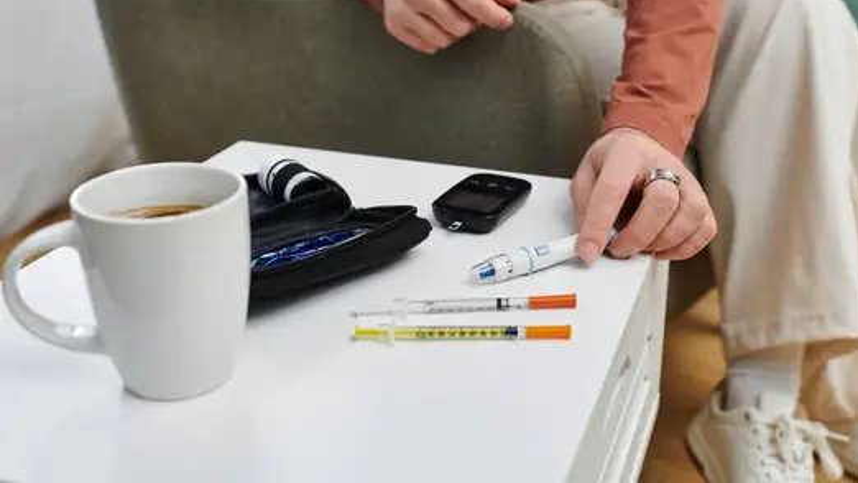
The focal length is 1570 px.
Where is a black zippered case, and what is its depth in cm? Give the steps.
Location: (321, 222)
Endpoints: (250, 245), (429, 227)
Size in the image = √((429 - 250)² + (245 - 227)²) = 180 px
Real size ≈ 12.4 cm
Distance = focal length × real size / size in the image = 1570 × 12.4 / 180 = 108.2 cm
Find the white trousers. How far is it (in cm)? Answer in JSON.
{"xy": [781, 174], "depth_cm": 139.4}
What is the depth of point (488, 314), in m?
1.02
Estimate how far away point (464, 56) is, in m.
1.34
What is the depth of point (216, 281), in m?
0.91
